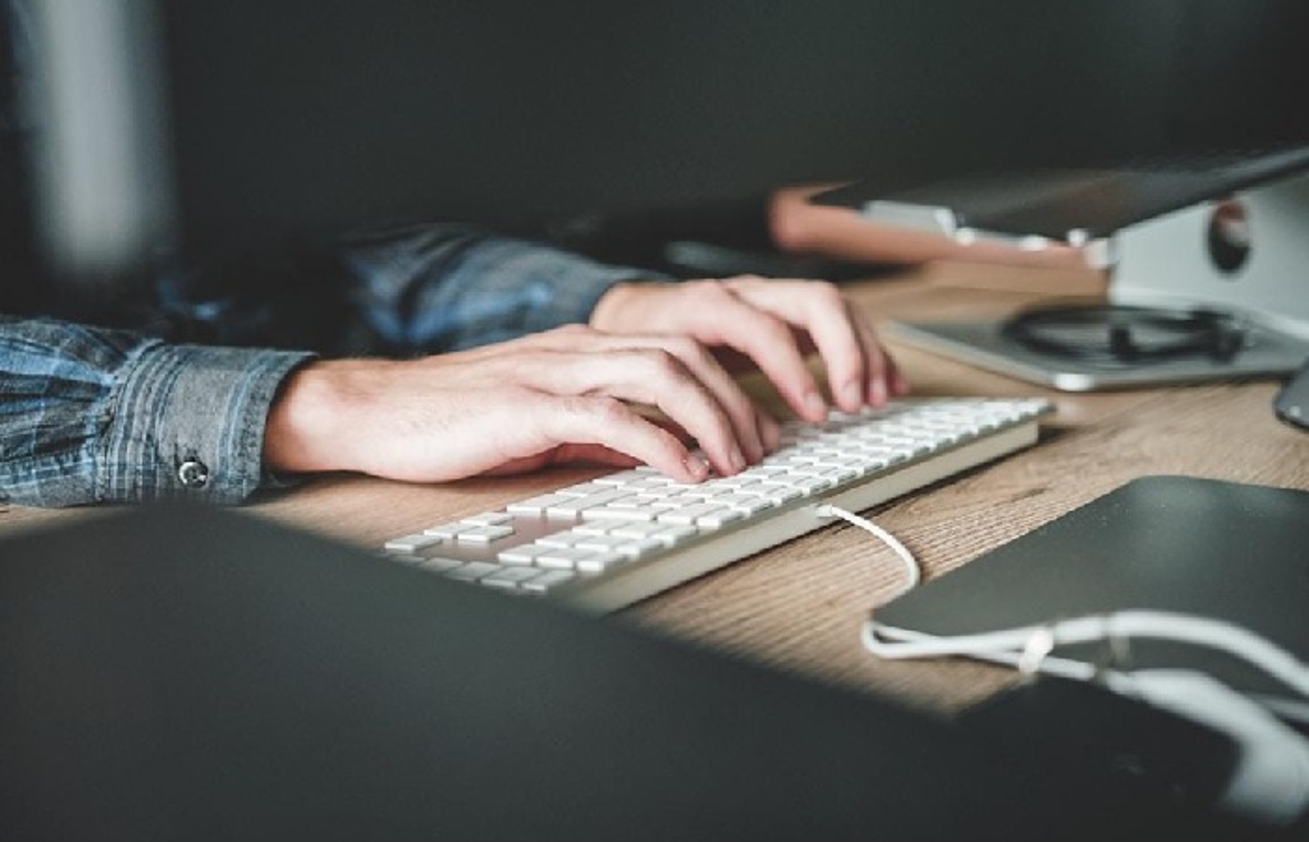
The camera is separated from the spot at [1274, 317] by forty-one inches.
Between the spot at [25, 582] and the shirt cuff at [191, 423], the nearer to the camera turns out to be the spot at [25, 582].
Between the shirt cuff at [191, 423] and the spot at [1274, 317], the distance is twenty-one inches.
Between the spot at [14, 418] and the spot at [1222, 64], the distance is twenty-one inches.
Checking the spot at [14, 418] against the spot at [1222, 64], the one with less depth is the spot at [14, 418].
